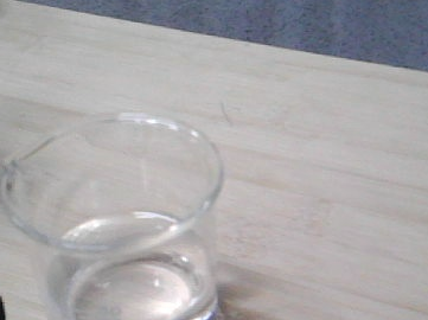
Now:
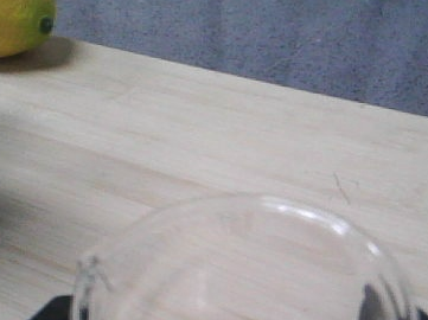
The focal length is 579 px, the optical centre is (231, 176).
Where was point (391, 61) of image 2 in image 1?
[281, 1]
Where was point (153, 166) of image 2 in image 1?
[67, 106]
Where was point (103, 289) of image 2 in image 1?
[23, 182]
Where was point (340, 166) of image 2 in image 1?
[226, 96]
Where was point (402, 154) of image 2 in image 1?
[277, 83]
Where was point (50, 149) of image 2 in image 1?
out of view
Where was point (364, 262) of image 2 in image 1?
[239, 168]
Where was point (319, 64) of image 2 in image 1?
[216, 8]
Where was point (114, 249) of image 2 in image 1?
[31, 156]
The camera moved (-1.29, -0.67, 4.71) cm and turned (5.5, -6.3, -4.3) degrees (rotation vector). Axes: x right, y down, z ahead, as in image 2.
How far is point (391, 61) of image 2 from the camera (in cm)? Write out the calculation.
In image 1: (281, 1)
Lens distortion: small
Without the rotation = (281, 1) rotated by (-5.5, 6.3, 4.3) degrees = (355, 64)
Shift in x = 355 - 391 = -36 px
Pixels from centre = 355 - 231 = 124 px
Depth = (focal length * move right - pixels from centre * move ahead) / shift = (579 * (-1.29) - 124 * 4.71) / (-36) = (-746.91 - 584.04) / (-36) = -1330.95 / (-36) = 37.0 cm
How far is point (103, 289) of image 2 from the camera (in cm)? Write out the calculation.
In image 1: (23, 182)
Lens distortion: small
Without the rotation = (23, 182) rotated by (-5.5, 6.3, 4.3) degrees = (90, 224)
Shift in y = 224 - 289 = -65 px
Pixels from centre = 224 - 176 = 48 px
Depth = (focal length * move down - pixels from centre * move ahead) / shift = (579 * (-0.67) - 48 * 4.71) / (-65) = (-387.93 - 226.08) / (-65) = -614.01 / (-65) = 9.4 cm
